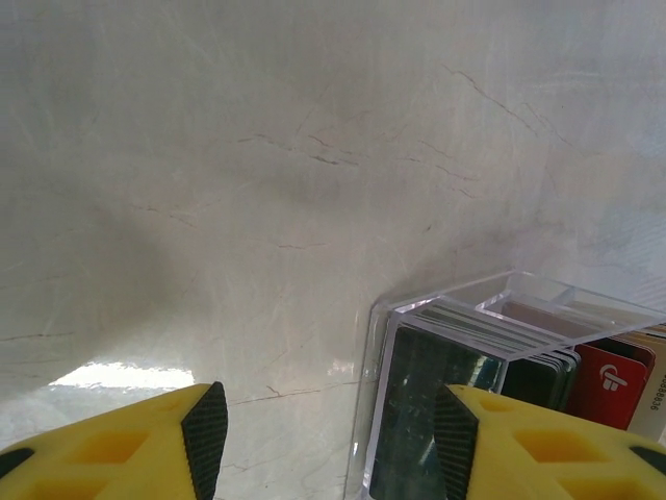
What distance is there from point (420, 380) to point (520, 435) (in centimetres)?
8.8

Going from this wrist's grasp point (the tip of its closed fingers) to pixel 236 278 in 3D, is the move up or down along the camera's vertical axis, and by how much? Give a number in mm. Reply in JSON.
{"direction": "up", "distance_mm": 28}

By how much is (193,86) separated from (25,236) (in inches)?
1.87

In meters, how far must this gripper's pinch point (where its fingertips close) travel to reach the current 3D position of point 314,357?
0.05

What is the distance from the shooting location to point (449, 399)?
8.3cm

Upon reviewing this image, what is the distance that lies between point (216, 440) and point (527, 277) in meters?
0.19

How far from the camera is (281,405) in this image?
14.2 centimetres

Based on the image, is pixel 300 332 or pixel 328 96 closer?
pixel 328 96

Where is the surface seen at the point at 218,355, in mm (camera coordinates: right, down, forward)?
(-32, 31, 120)

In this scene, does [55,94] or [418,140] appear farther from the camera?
[418,140]

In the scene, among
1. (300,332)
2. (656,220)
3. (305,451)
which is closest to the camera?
(300,332)

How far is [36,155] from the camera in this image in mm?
80

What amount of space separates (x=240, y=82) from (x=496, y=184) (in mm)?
121

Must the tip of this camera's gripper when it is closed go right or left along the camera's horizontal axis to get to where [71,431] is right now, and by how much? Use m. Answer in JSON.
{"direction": "left", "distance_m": 0.043}

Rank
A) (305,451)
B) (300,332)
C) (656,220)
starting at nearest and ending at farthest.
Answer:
(300,332) < (305,451) < (656,220)

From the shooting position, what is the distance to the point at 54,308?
0.09 m

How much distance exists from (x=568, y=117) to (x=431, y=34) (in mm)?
104

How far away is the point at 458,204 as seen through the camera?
0.16 meters

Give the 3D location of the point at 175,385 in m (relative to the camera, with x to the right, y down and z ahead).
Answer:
(-0.043, 0.038, 0.114)

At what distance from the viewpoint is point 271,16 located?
0.10 metres

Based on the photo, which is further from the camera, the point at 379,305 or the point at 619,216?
the point at 619,216

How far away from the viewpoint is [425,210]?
0.15 meters

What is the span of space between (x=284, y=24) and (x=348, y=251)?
0.227 feet

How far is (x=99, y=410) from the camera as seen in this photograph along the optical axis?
104mm

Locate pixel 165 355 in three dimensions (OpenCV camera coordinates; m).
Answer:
(-0.043, 0.028, 0.110)

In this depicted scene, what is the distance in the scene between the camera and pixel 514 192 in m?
0.18

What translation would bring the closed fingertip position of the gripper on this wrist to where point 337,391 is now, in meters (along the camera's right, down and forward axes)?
(0.003, 0.018, 0.064)
